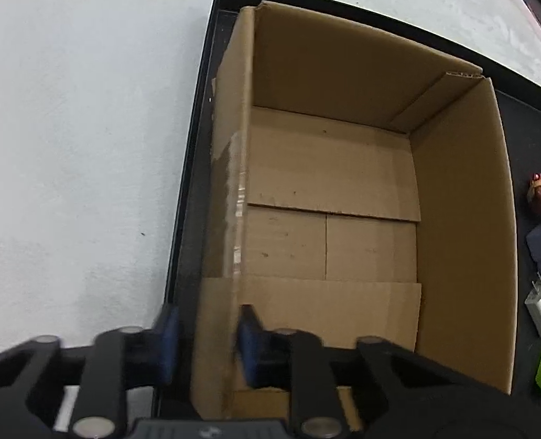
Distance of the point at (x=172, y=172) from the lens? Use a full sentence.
The depth of the point at (x=172, y=172) is 24.4 cm.
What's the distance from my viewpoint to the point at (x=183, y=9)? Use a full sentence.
From the viewpoint of this photo, the point at (x=183, y=9) is 28.1 cm away.
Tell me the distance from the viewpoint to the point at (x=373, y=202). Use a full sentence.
In camera coordinates, the point at (x=373, y=202) has a depth of 25.9 cm.
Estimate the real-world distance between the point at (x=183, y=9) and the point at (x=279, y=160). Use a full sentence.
From the point at (x=183, y=9) to the point at (x=279, y=160) it is 15.7 cm.
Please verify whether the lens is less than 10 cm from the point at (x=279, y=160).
No
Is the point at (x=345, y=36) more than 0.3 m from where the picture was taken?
No
